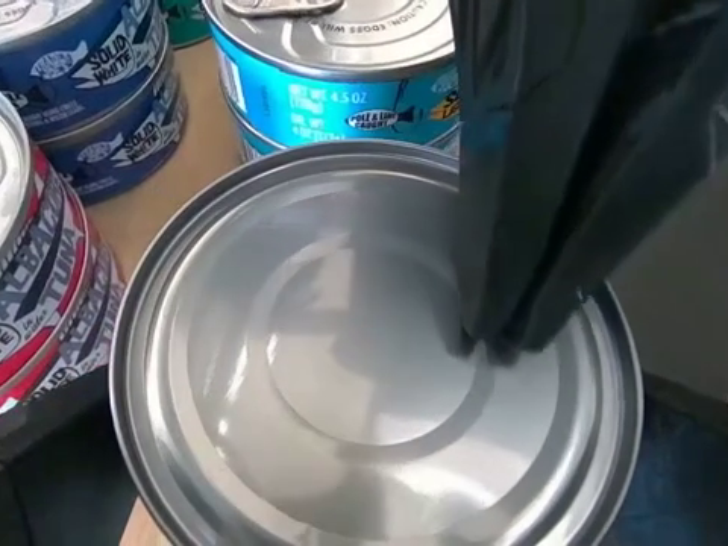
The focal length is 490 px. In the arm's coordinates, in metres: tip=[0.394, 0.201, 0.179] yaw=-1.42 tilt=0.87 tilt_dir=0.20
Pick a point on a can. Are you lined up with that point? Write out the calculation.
Can: pixel (320, 425)
Where the gripper would land if it went straight down: (362, 363)
Error right in the image ≈ -0.008 m
Error up in the image ≈ -0.017 m
Image right, in the arm's axes = (cos(yaw), sin(yaw)) = (cos(-1.42), sin(-1.42)) = (0.150, -0.989)
Image up, in the arm's axes = (-sin(yaw), cos(yaw)) = (0.989, 0.150)
Move = error right × image right + error up × image up = -0.008 × (0.150, -0.989) + (-0.017) × (0.989, 0.150) = (-0.018, 0.005) m
Goal = tip + move = (0.394, 0.201) + (-0.018, 0.005) = (0.376, 0.206) m
Distance to move = √((-0.018)² + 0.005²) = 0.019 m
Lined up (within 0.02 m)? 0.019 < 0.02, so yes
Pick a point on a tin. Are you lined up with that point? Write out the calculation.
Tin: pixel (345, 75)
Where the gripper would land if it went straight down: (362, 363)
Error right in the image ≈ 0.000 m
Error up in the image ≈ 0.057 m
Image right, in the arm's axes = (cos(yaw), sin(yaw)) = (cos(-1.42), sin(-1.42)) = (0.150, -0.989)
Image up, in the arm's axes = (-sin(yaw), cos(yaw)) = (0.989, 0.150)
Move = error right × image right + error up × image up = 0.000 × (0.150, -0.989) + 0.057 × (0.989, 0.150) = (0.056, 0.009) m
Goal = tip + move = (0.394, 0.201) + (0.056, 0.009) = (0.450, 0.210) m
Distance to move = √(0.056² + 0.009²) = 0.057 m
Lined up (within 0.02 m)? 0.057 ≥ 0.02, so no
